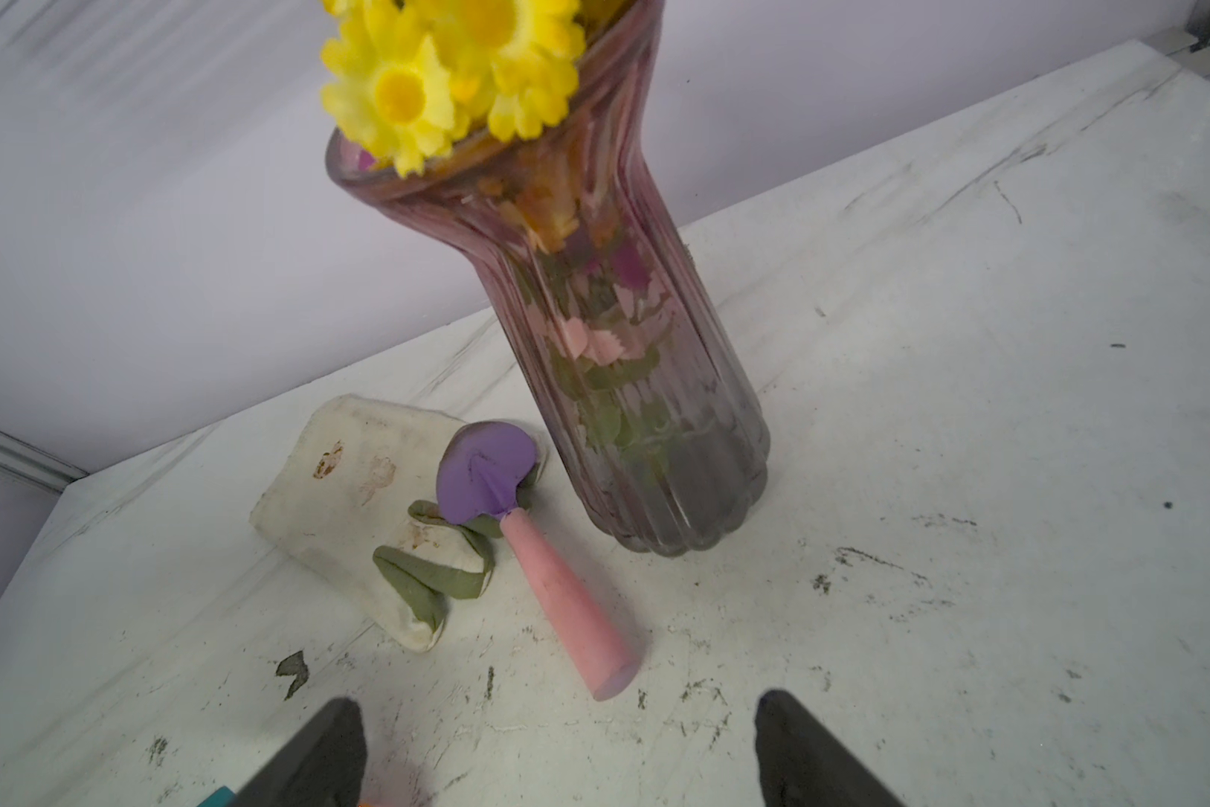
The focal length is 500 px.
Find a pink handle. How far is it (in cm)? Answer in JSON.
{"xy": [602, 658], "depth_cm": 22.6}
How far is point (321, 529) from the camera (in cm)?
38.5
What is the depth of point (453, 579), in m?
0.30
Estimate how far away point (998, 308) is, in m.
0.25
